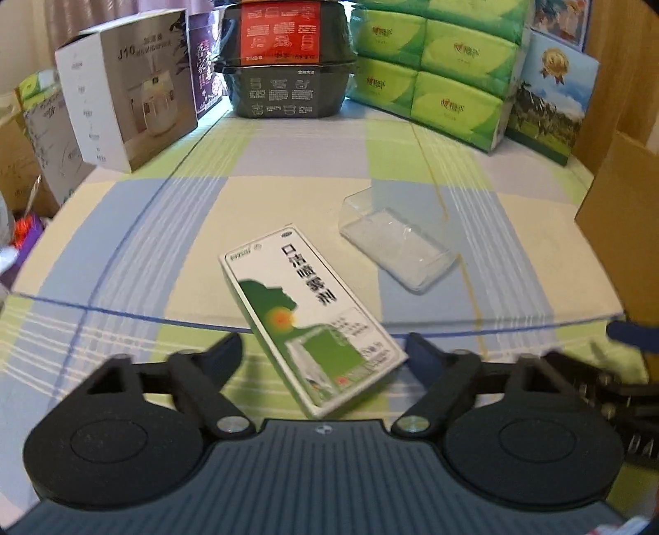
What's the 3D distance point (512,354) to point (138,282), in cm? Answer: Approximately 27.3 centimetres.
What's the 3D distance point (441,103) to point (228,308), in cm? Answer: Approximately 37.7 centimetres.
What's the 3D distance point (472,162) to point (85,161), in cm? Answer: Approximately 52.6 centimetres.
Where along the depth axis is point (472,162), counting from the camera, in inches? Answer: The depth is 13.6 inches.
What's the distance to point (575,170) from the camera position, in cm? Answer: 38.1 centimetres, roughly.
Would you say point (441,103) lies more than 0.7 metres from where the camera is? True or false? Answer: False.
